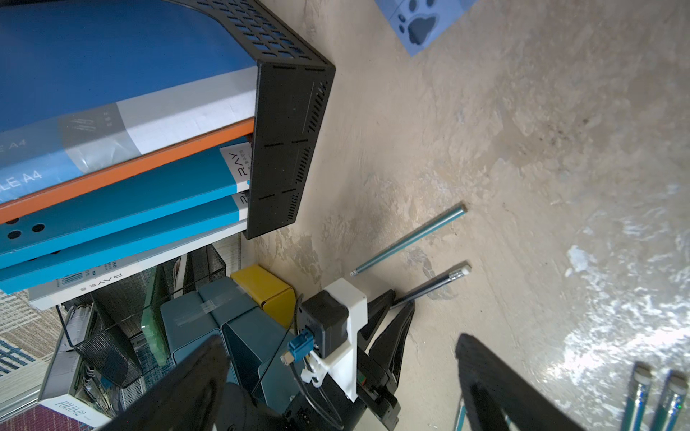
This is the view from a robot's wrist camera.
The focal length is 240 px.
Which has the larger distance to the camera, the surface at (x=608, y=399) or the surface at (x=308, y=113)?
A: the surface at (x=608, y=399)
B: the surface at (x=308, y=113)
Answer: B
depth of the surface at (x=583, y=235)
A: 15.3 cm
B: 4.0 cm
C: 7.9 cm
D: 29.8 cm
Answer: A
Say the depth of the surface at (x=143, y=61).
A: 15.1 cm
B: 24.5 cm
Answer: B
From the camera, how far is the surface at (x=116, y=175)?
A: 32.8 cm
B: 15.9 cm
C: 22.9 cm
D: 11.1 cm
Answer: C
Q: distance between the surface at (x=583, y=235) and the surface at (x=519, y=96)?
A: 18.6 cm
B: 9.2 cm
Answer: B
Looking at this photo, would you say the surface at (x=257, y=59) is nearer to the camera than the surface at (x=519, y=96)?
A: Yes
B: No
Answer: B
